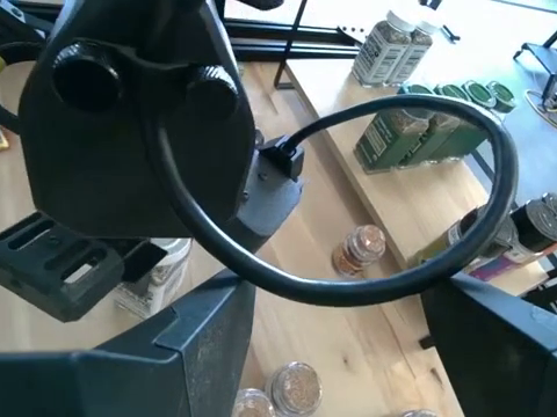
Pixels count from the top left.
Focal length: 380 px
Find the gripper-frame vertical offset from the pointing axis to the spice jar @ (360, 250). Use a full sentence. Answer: The up/down move of the end effector in its own frame that lines it up with the spice jar @ (360, 250) is 11.4 centimetres down.
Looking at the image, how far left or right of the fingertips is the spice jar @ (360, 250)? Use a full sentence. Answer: I need to move sideways to line up with the spice jar @ (360, 250), and the move is 4.5 centimetres to the right.
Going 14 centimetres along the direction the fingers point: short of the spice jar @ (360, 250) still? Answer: yes
